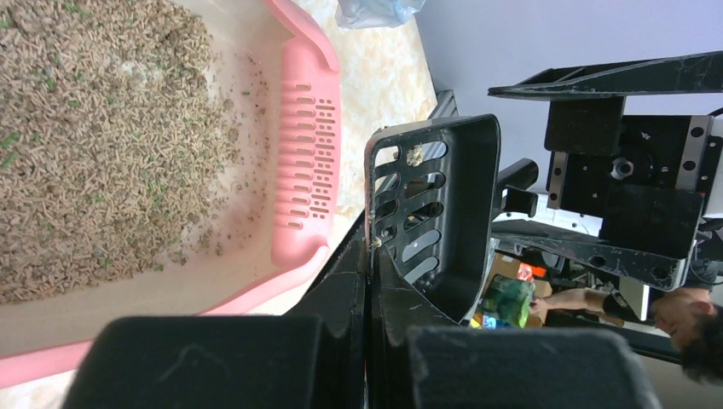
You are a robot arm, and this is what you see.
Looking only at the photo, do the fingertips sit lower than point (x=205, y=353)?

No.

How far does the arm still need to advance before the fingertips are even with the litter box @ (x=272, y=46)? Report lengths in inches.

11.3 inches.

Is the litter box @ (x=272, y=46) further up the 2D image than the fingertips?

Yes.

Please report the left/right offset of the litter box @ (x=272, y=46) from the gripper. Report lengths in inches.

3.9 inches to the left.

